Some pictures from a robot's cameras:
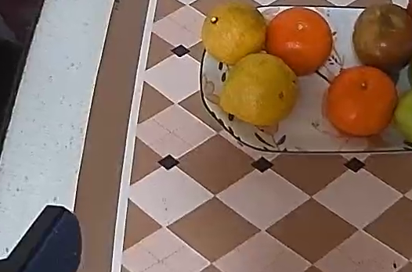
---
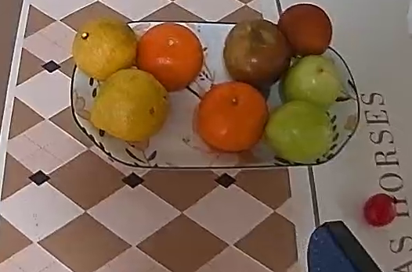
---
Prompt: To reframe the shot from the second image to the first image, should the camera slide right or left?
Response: left

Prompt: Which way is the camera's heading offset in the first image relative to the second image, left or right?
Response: left

